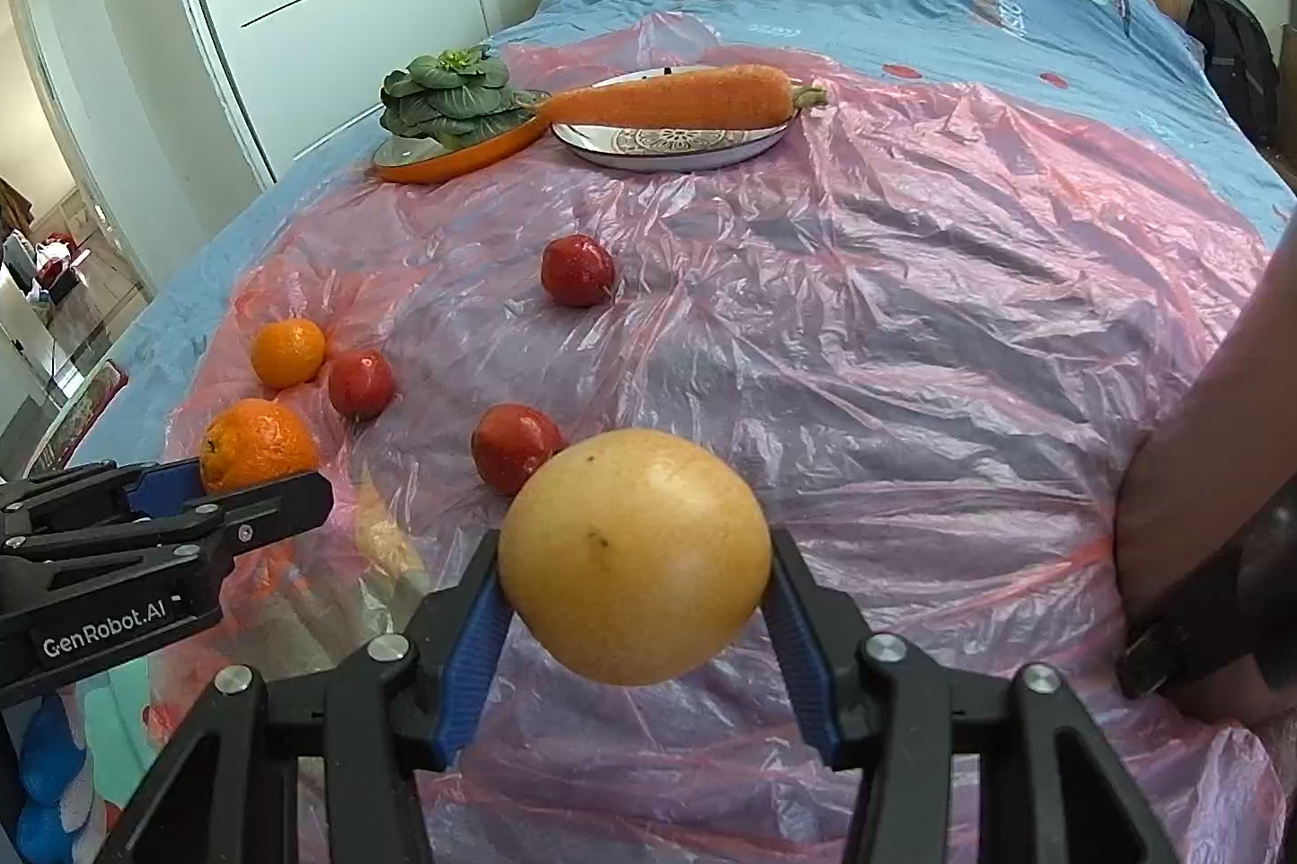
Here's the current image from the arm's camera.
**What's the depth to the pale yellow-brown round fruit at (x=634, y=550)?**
8.5 cm

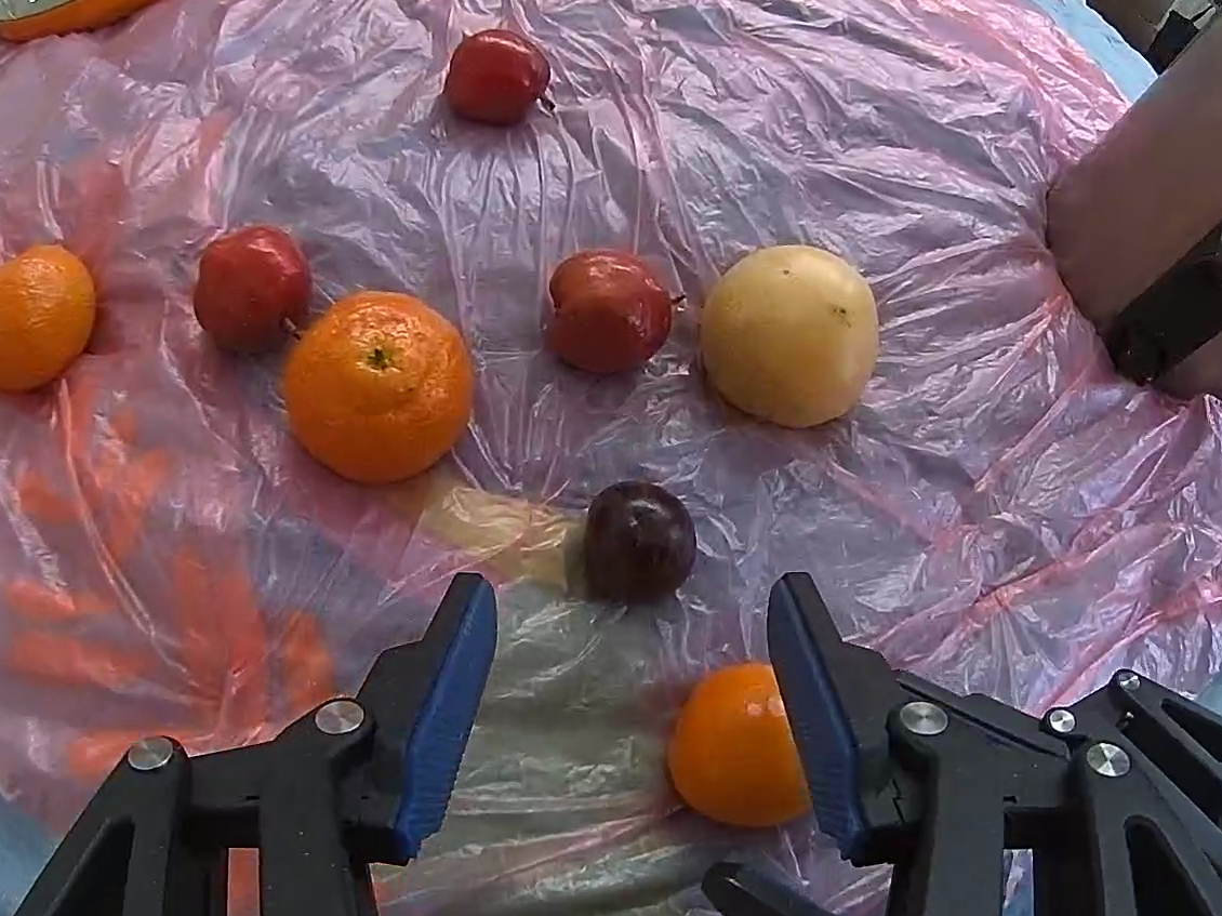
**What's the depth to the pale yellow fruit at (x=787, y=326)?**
16.4 cm

